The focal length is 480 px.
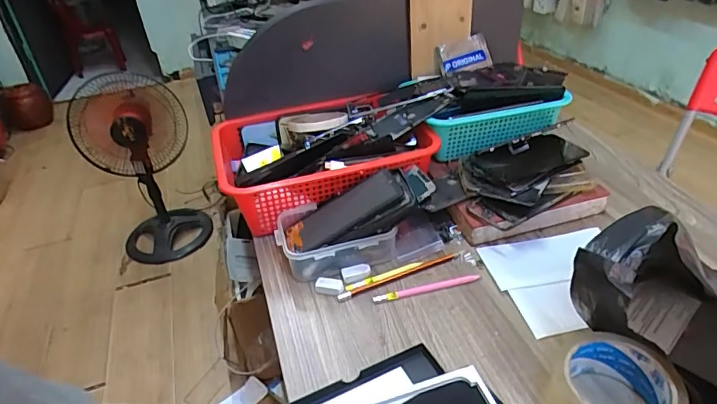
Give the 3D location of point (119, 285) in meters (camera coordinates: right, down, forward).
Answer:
(-0.840, 0.294, 1.679)

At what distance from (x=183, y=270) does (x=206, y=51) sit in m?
0.762

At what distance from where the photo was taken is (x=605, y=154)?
0.755m

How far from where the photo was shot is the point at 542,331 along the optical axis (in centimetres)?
49.3

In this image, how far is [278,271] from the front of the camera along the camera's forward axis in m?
0.602

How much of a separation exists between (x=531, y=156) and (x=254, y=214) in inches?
14.87

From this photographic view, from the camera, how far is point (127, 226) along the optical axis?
1858mm

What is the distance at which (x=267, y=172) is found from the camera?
639 mm

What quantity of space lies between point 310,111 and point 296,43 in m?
0.112

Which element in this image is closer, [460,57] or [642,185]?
[642,185]

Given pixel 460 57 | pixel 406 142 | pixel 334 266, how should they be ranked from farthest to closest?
pixel 460 57
pixel 406 142
pixel 334 266

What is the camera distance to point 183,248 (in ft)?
5.850

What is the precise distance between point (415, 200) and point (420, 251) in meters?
0.079

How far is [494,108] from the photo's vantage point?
66.5cm

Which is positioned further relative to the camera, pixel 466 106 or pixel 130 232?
pixel 130 232

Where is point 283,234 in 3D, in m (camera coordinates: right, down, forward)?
(-0.092, 0.040, 0.586)

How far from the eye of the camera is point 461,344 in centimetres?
49.2

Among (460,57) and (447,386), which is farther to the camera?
(460,57)

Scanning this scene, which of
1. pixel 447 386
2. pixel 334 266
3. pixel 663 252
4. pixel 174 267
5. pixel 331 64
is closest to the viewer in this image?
pixel 447 386

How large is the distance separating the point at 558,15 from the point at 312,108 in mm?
2142

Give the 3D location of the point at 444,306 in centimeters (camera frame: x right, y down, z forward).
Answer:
(9.5, 11.5, 52.7)

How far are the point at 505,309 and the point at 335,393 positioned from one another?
0.206 m

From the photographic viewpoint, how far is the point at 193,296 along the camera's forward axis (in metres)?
1.590
